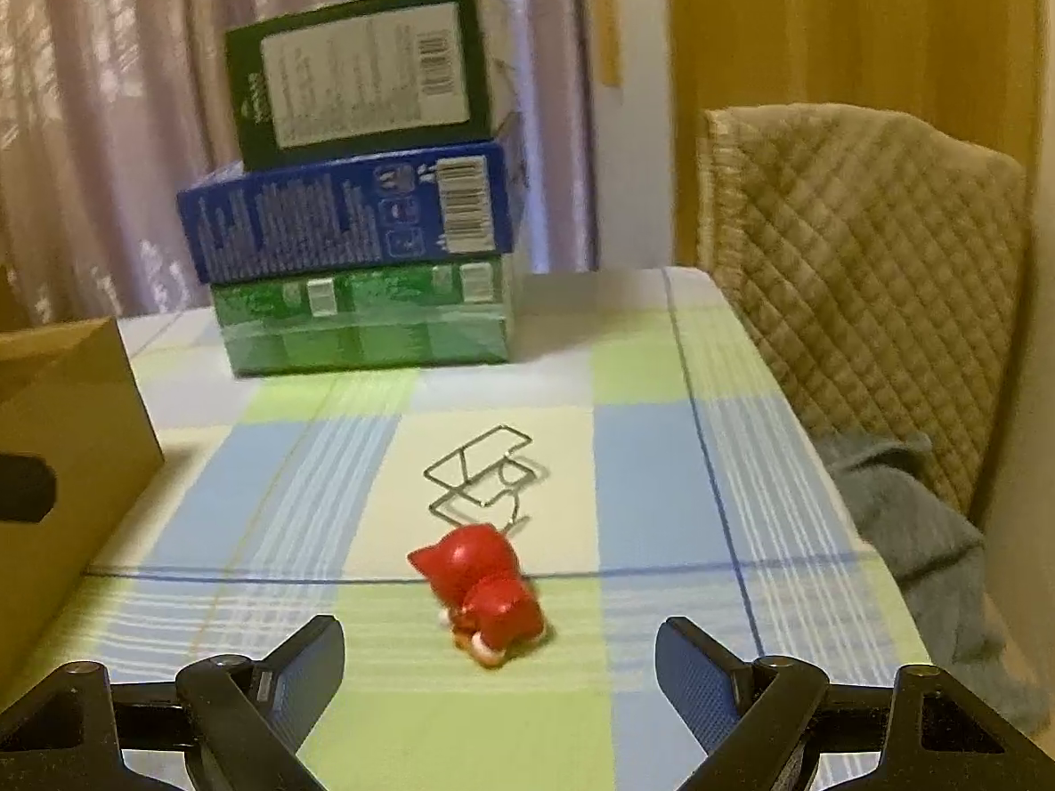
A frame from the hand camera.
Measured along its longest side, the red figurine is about 2.5 inches.
